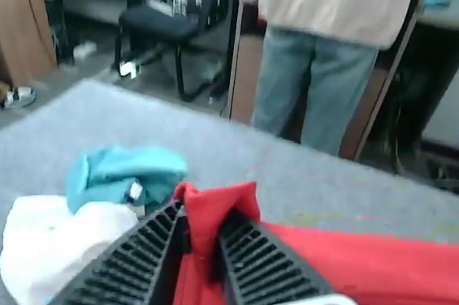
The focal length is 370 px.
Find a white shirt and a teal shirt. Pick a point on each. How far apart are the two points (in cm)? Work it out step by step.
White shirt: pixel (49, 243), depth ≈ 37.8 cm
Teal shirt: pixel (125, 175), depth ≈ 46.2 cm
Gap across the image ≈ 8.3 cm
Depth gap = 46.2 − 37.8 = 8.4 cm
Total distance = √(gap across the image² + depth gap²) = √(8.3² + 8.4²) = 11.8 cm
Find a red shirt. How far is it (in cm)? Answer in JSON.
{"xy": [219, 207], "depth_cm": 11.5}
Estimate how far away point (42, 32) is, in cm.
215.5
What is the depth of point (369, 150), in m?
1.787
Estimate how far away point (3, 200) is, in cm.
48.4
